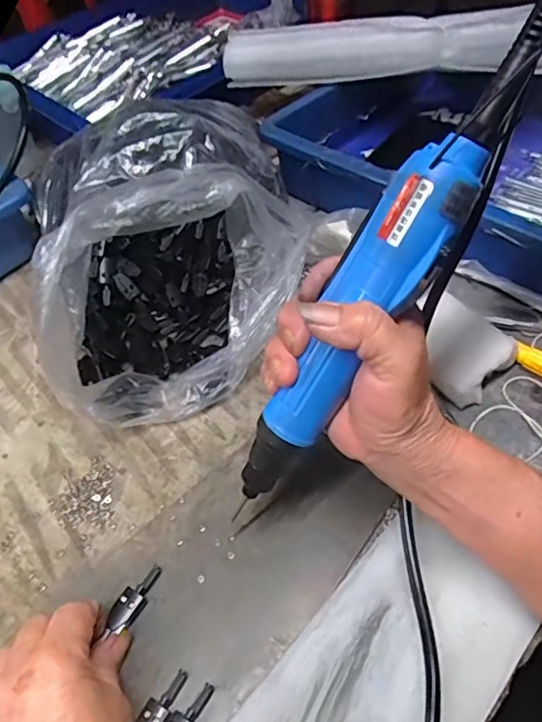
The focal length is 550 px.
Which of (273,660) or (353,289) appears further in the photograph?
(273,660)

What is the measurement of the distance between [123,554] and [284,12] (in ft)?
2.055

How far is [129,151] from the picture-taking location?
15.40 inches

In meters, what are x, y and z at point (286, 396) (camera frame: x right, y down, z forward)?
(0.008, 0.018, 0.285)

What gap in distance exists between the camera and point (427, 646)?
285 millimetres

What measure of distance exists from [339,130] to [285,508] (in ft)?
1.383

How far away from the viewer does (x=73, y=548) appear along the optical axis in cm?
35.5

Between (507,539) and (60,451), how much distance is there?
0.299 m

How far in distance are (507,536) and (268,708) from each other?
149 millimetres

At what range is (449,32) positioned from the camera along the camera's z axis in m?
0.502

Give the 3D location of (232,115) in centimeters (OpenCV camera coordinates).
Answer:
(-3.5, -22.4, 50.5)

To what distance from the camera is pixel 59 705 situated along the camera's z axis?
238mm

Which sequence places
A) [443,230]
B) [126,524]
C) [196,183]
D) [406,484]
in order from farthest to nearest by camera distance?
[126,524] > [196,183] > [406,484] > [443,230]

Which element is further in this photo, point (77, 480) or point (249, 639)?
point (77, 480)

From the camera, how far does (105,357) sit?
42.5cm

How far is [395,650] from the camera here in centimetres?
29.2

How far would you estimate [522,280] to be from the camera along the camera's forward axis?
0.415m

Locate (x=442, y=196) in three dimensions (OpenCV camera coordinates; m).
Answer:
(0.072, -0.069, 0.232)

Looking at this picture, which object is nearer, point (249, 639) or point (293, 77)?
point (249, 639)

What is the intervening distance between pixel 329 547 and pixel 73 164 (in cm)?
35.8

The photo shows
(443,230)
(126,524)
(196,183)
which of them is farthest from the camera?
(126,524)

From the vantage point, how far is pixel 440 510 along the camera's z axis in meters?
0.285

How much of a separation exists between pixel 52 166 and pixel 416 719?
0.471 metres
